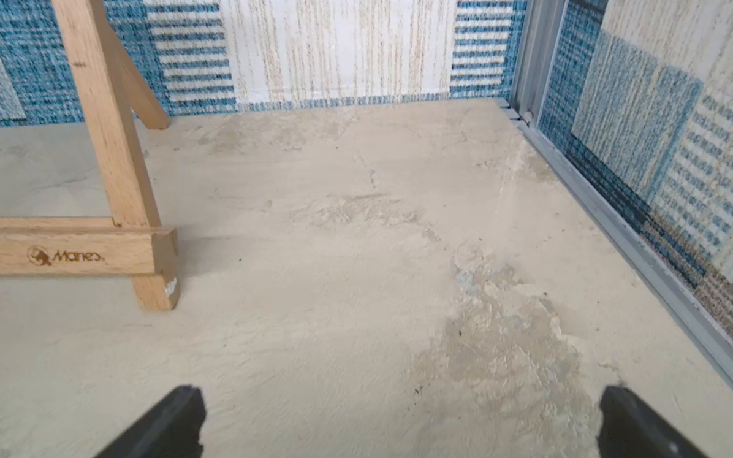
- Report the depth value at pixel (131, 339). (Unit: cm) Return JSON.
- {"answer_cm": 25.5}
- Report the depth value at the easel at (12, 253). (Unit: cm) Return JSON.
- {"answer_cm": 22.8}
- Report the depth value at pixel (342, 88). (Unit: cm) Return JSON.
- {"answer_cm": 48.3}
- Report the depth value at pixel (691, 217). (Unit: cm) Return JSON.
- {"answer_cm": 31.2}
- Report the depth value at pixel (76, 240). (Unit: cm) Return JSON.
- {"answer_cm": 22.6}
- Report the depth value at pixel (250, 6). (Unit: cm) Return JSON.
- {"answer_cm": 42.0}
